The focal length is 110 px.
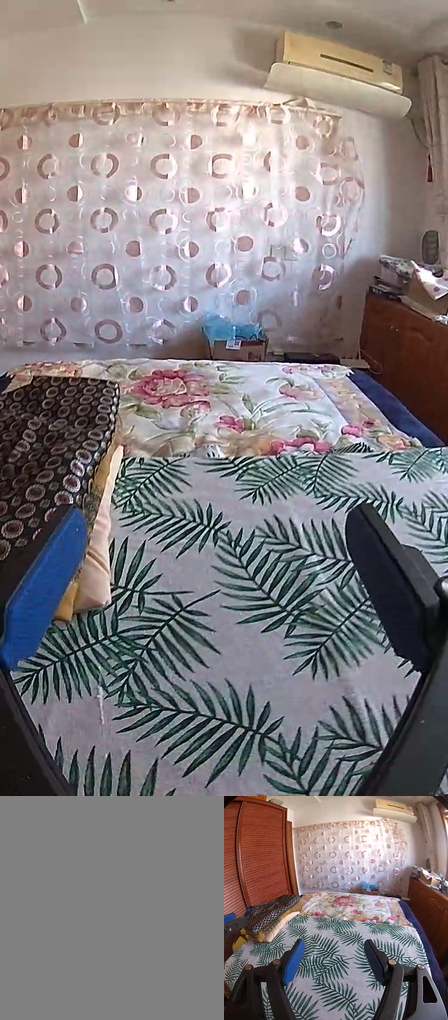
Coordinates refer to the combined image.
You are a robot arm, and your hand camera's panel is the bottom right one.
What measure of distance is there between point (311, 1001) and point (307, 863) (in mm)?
2253

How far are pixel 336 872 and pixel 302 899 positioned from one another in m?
1.001

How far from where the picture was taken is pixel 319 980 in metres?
0.232

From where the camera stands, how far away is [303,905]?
1.191 metres

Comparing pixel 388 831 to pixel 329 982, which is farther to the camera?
pixel 388 831

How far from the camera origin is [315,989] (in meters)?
0.206

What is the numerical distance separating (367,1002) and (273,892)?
120.6cm

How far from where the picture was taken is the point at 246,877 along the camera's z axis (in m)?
0.651

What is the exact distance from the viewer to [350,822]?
1485mm

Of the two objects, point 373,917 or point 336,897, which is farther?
point 336,897

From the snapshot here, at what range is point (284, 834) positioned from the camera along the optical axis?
3.214 ft

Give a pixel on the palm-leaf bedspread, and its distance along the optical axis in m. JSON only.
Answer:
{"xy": [335, 942], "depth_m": 0.357}

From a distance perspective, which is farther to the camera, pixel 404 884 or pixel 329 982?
pixel 404 884

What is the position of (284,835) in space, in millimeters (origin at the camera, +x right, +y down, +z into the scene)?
(-629, -899, 978)

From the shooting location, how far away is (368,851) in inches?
66.48

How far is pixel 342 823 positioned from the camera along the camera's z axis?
4.986 feet

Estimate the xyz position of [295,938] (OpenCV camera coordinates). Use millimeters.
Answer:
(-160, 116, 384)

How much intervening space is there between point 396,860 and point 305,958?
2060 mm
